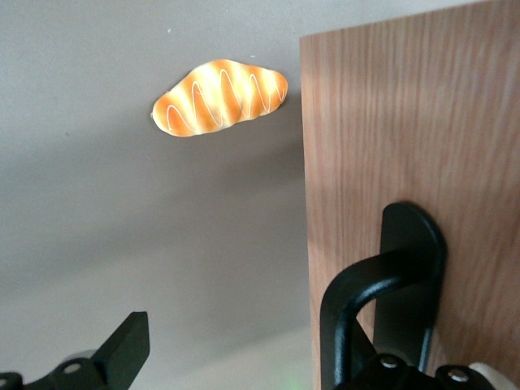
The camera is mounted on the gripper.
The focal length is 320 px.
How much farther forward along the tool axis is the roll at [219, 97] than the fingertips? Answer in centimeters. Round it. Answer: 15 cm.
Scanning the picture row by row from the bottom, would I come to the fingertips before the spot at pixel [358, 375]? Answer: Nope.
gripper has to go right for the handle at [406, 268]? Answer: Yep.
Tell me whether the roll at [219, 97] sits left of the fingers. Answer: Yep.
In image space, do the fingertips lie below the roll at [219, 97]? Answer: Yep.
